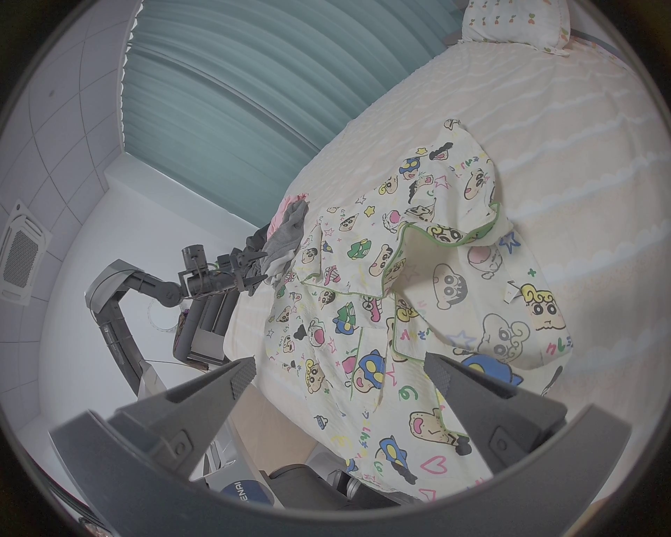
Give me the direct distance from the surface at column 258, row 336 to the surface at column 281, row 117. (in m)

1.66 m

camera to the surface at column 258, row 336 distance pls
(in m)

0.51 m

Of the two, the surface at column 172, row 271 and the surface at column 241, row 161, which is closest to the camera?

the surface at column 241, row 161

For this photo, is the surface at column 281, row 117 or the surface at column 195, row 331 closer to the camera?

the surface at column 281, row 117

Compute the depth of the surface at column 400, row 406 in camera coordinates. (in m)

0.14 m

